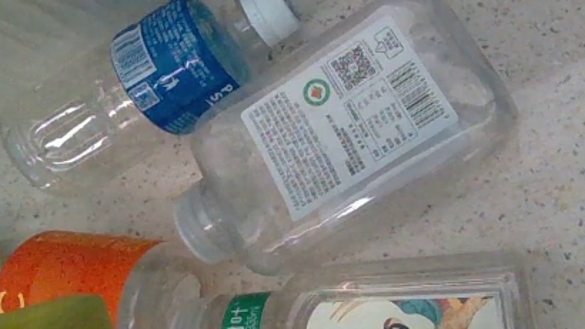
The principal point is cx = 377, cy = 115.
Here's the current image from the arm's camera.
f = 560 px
Query: Give the blue-labelled bottle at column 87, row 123's location relative to the fingertip point as (x, y, z) in cm; axes follow the camera with x right, y down, z forward.
Result: -14.4, -3.1, 18.1
Query: How far and in which direction is the white printed label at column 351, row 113 from the gripper's fingertips? Give it as x, y, z in cm using camera axes x right, y down, z forward.
Result: -1.3, -3.6, 15.6
